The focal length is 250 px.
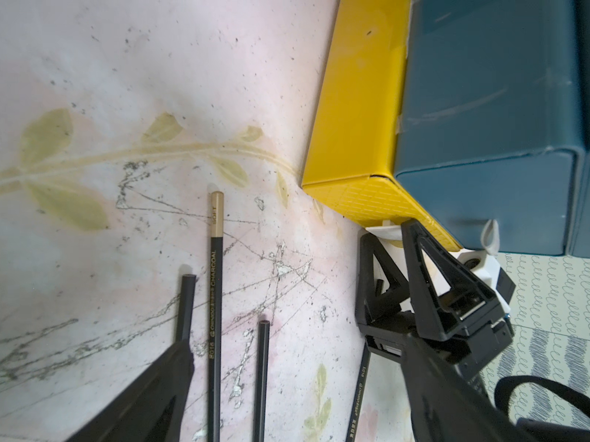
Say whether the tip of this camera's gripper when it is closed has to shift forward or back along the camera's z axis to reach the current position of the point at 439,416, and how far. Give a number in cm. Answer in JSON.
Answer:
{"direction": "back", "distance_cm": 1.9}

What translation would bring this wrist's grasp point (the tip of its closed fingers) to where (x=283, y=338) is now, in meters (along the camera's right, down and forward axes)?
(-0.010, 0.034, 0.093)

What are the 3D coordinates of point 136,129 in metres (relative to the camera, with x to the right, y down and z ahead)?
(-0.079, -0.043, 0.124)

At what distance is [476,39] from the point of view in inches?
5.02

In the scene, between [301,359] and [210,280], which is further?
[301,359]

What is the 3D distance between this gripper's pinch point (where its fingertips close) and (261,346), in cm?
8.3

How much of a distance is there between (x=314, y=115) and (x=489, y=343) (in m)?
0.212

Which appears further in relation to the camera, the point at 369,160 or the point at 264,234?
the point at 264,234

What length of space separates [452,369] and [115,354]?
0.139m

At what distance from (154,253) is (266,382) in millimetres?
110

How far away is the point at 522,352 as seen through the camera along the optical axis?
1.927 feet

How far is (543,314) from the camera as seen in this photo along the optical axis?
23.19 inches

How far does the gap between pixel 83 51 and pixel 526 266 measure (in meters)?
0.897

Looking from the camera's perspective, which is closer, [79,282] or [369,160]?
[79,282]

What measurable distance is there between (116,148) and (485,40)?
0.190 metres

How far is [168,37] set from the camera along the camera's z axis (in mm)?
134

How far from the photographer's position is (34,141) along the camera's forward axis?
0.099m

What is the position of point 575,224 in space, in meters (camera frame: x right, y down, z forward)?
(0.166, 0.002, 0.144)

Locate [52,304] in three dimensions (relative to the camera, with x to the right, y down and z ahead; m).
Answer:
(-0.099, 0.032, 0.103)

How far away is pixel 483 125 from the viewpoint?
11.4 centimetres

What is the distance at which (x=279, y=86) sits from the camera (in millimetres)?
188

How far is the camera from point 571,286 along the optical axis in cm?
57.6

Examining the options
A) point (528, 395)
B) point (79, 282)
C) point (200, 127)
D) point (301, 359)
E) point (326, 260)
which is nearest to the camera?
point (79, 282)

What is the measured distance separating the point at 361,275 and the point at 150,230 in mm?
190

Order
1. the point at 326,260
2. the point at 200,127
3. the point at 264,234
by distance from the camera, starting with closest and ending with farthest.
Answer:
the point at 200,127 → the point at 264,234 → the point at 326,260

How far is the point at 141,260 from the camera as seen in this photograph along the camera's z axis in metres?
0.125

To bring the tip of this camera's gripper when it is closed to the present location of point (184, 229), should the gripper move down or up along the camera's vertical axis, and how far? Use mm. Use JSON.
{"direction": "up", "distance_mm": 44}
